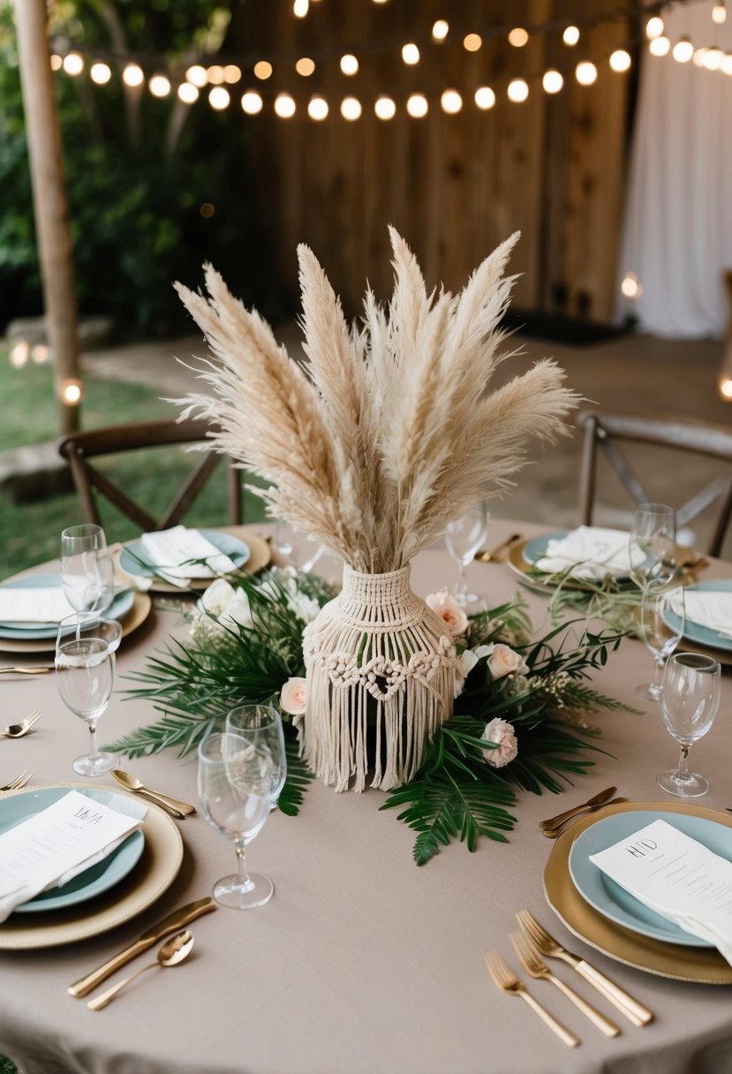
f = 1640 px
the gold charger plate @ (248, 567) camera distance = 307 cm
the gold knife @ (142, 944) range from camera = 202 cm
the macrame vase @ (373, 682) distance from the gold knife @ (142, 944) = 49 cm
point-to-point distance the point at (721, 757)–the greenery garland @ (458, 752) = 42 cm
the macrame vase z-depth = 228 cm
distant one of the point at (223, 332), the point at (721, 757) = The point at (721, 757)
